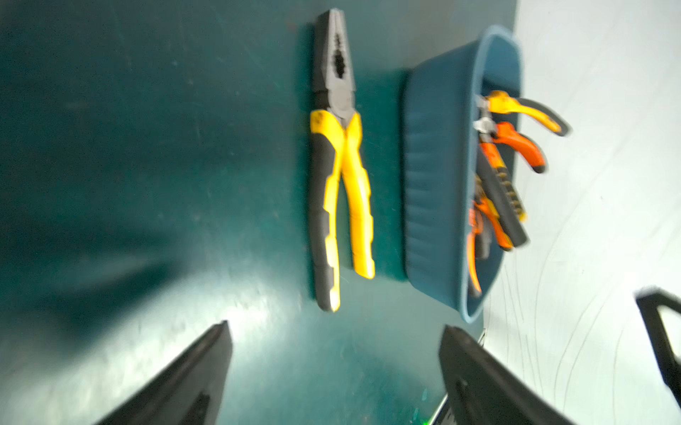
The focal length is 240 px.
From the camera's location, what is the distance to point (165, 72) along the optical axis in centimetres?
9.7

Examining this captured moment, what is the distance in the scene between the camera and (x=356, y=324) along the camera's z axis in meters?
0.213

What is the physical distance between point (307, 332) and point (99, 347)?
0.112 meters

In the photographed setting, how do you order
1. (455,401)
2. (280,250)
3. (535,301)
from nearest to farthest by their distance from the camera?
(455,401), (280,250), (535,301)

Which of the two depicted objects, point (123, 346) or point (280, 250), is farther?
point (280, 250)

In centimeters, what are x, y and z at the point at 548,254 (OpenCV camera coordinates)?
(44.5, 9.7, 50.0)

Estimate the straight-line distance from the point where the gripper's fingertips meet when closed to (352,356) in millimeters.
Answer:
143

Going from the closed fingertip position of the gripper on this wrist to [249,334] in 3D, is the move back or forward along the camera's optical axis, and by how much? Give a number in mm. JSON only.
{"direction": "forward", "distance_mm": 44}

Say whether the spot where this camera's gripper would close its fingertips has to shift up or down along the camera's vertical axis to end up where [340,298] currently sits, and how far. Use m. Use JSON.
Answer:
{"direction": "down", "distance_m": 0.020}

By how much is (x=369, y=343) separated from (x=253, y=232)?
6.67 inches

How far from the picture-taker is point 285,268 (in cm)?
15.1

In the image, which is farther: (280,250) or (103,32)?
(280,250)

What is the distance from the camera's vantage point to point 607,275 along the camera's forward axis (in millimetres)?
443

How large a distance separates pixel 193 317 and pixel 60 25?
115mm

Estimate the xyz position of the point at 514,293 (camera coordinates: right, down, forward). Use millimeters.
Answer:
(412, 190, 552)

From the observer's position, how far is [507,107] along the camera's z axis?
24.7 centimetres

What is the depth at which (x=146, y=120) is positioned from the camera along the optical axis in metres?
0.095

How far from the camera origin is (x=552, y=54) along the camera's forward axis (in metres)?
0.456

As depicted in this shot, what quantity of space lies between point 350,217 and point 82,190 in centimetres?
14.4

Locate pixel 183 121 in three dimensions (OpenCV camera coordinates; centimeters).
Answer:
(-6.6, -3.4, 10.3)

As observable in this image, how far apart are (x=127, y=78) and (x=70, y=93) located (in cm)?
1.8

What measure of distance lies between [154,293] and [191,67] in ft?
0.307

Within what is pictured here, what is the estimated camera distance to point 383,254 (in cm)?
23.0

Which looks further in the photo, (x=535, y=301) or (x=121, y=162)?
(x=535, y=301)

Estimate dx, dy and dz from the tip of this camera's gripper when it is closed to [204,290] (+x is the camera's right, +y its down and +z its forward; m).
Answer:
(-0.065, -0.011, 0.023)

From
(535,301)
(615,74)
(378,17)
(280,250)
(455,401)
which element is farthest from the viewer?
(535,301)

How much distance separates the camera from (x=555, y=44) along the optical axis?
451mm
